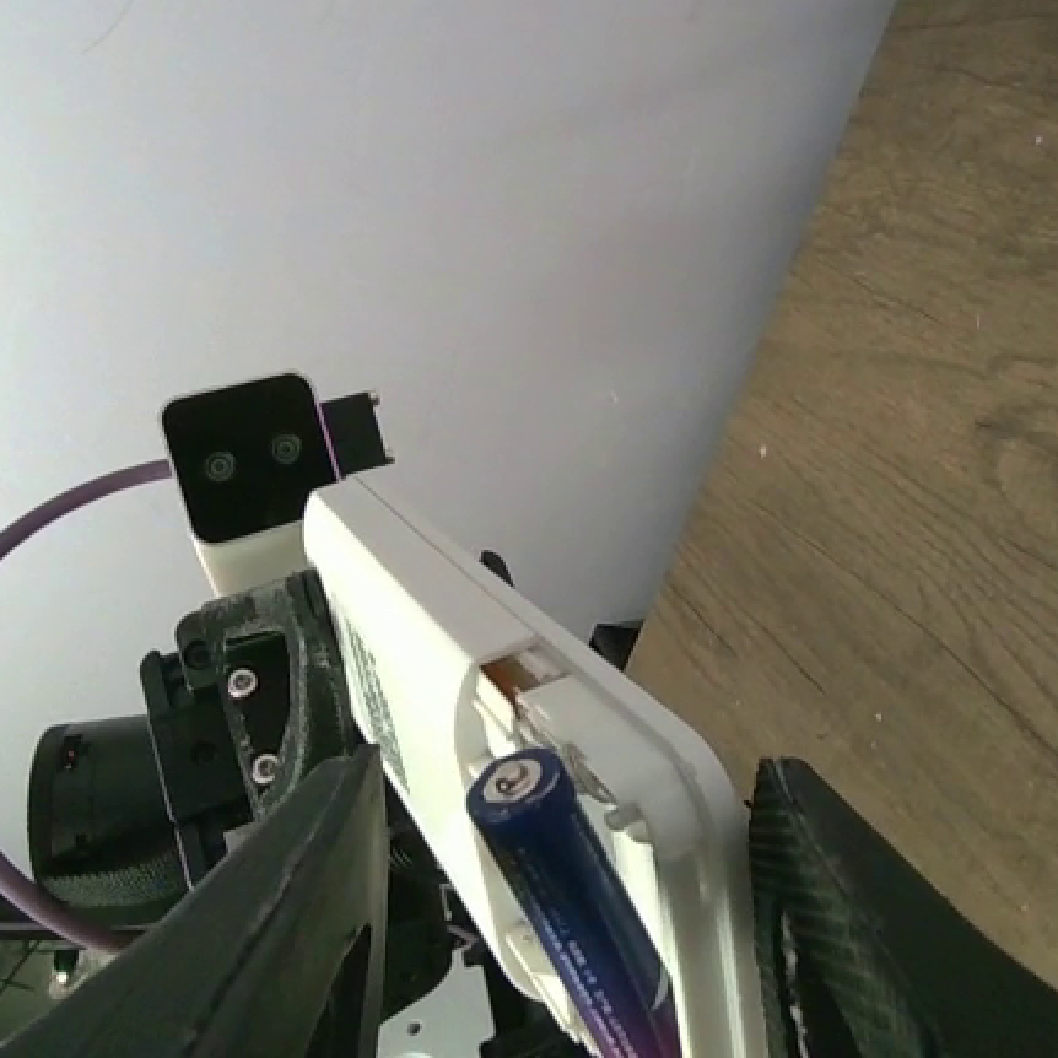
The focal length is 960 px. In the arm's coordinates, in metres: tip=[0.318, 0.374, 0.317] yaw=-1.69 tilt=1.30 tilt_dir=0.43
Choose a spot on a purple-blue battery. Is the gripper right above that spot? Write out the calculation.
Purple-blue battery: pixel (521, 801)
Spot straight below the gripper: (590, 814)
Offset right in the image ~ 0.003 m
Offset up in the image ~ -0.001 m
Image right, in the arm's axes = (cos(yaw), sin(yaw)) = (cos(-1.69), sin(-1.69)) = (-0.119, -0.993)
Image up, in the arm's axes = (-sin(yaw), cos(yaw)) = (0.993, -0.119)
Move = offset right * image right + offset up * image up = 0.003 * (-0.119, -0.993) + (-0.001) * (0.993, -0.119) = (-0.001, -0.003) m
New position = tip + move = (0.318, 0.374) + (-0.001, -0.003) = (0.317, 0.371) m
Length of the move = sqrt((-0.001)**2 + (-0.003)**2) = 0.003 m
Lined up (within 0.02 m)? 0.003 < 0.02, so yes
